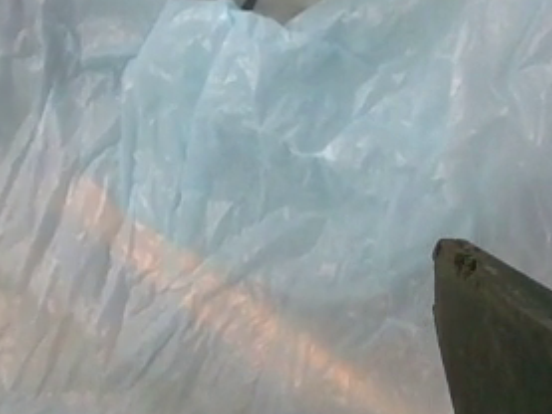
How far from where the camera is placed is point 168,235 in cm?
21.2

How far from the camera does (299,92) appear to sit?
0.186 metres

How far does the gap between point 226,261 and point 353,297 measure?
1.26 inches

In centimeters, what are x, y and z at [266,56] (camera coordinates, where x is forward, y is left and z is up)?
(18.9, 0.3, 3.3)

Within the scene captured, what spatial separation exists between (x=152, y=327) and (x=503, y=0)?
11.3 cm

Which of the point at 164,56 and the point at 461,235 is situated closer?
the point at 461,235

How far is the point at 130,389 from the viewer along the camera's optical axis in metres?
0.216

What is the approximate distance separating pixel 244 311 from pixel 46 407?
0.189ft

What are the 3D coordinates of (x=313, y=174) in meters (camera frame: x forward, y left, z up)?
(0.186, -0.008, 0.007)

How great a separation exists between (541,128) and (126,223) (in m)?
0.104

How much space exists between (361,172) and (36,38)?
0.093 meters

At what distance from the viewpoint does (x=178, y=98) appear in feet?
0.645

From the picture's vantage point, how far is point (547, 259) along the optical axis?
0.540 ft

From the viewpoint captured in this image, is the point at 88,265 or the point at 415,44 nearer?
the point at 415,44

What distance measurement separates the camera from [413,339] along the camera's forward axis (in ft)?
0.652

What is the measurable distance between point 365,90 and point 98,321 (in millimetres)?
92

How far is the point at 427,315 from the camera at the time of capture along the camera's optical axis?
0.633 feet

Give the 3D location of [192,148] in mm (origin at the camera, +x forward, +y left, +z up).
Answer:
(200, 20, 14)

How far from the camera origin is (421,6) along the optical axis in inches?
6.87

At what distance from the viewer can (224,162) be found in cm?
19.8
